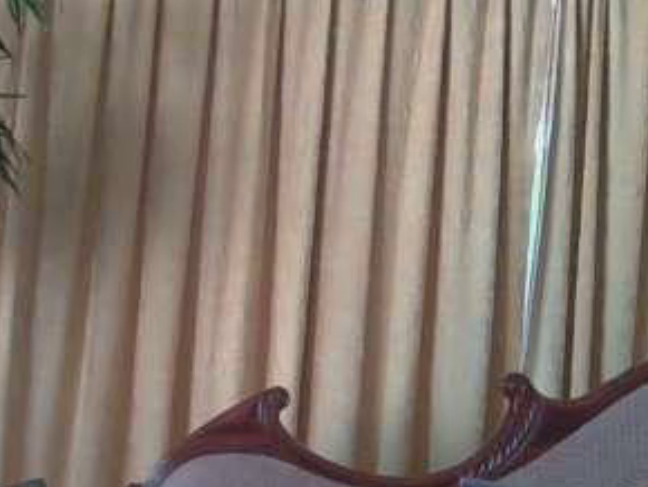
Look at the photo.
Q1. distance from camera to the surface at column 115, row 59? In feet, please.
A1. 8.8

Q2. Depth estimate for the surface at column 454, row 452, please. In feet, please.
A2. 8.4

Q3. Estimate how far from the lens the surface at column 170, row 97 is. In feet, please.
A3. 8.8

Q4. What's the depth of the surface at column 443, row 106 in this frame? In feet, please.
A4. 8.9

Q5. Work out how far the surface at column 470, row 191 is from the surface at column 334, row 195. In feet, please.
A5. 1.3

